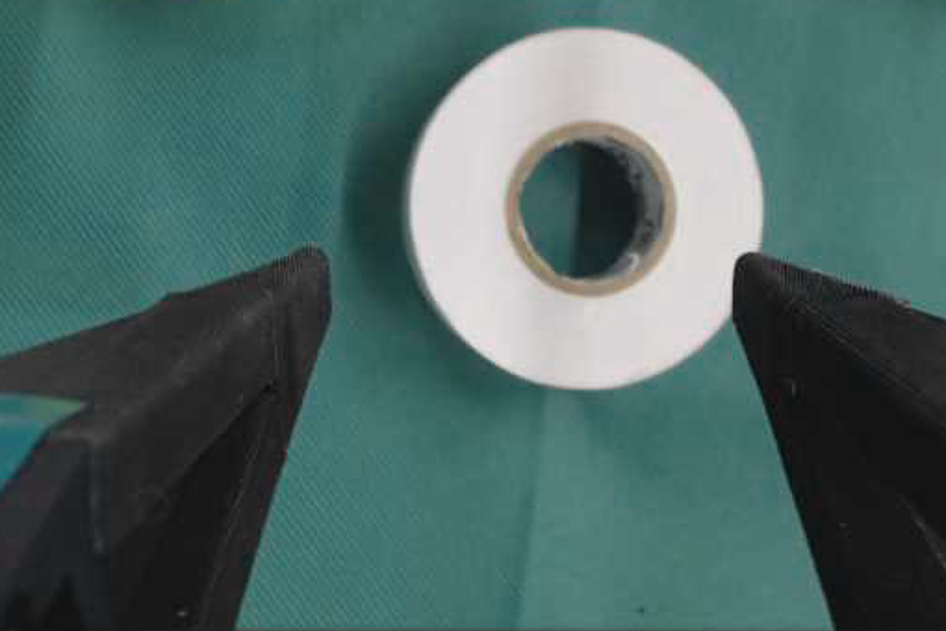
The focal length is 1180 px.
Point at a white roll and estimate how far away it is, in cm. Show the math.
Location: (618, 91)
Opposite edges: (584, 30), (584, 388)
Span in the image = 388 - 30 = 358 px
True span: about 7.4 cm
Depth = focal length * true span / span in the image = 1180 * 7.4 / 358 = 24.4 cm
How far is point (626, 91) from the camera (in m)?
0.246
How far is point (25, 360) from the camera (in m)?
0.120
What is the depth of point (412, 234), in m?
0.238
